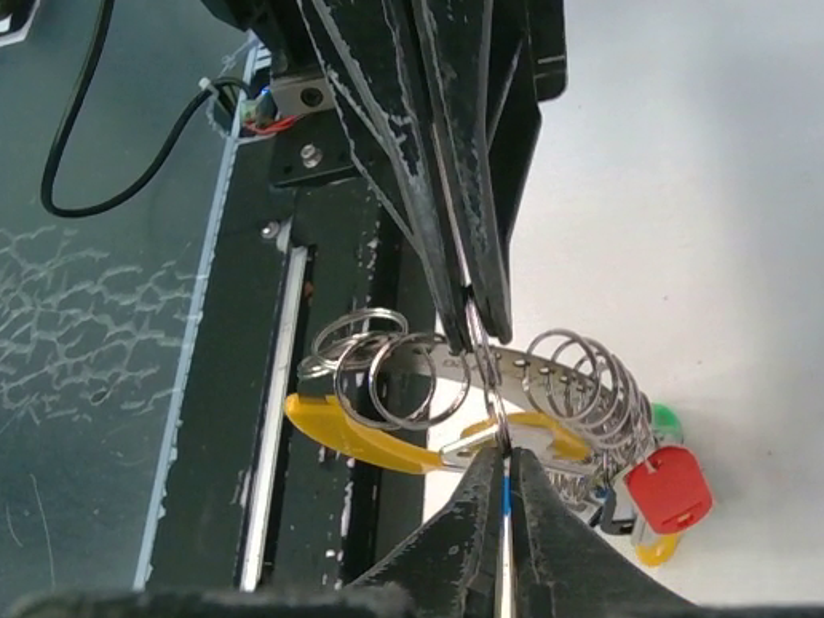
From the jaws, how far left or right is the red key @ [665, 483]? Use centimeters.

Right: 5.5 cm

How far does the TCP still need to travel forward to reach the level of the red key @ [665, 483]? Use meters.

0.044 m

